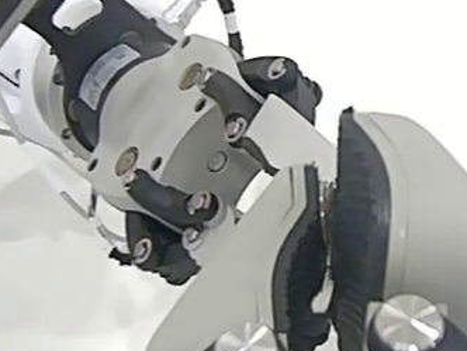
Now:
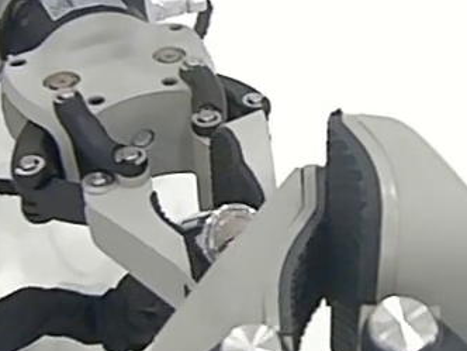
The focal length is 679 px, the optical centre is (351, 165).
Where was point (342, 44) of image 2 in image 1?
[359, 2]
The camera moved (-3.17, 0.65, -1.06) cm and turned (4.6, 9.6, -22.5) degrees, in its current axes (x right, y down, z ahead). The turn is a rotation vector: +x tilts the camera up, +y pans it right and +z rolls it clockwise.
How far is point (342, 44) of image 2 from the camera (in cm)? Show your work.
Match in image 1: (359, 2)
Lens distortion: small
Without the rotation = (359, 2) rotated by (-4.6, -9.6, 22.5) degrees = (299, 50)
Shift in x = 299 - 342 = -43 px
Pixels from centre = 299 - 351 = -52 px
Depth = (focal length * move right - pixels from centre * move ahead) / shift = (679 * (-3.17) - (-52) * (-1.06)) / (-43) = (-2152.43 - 55.12) / (-43) = -2207.55 / (-43) = 51.3 cm
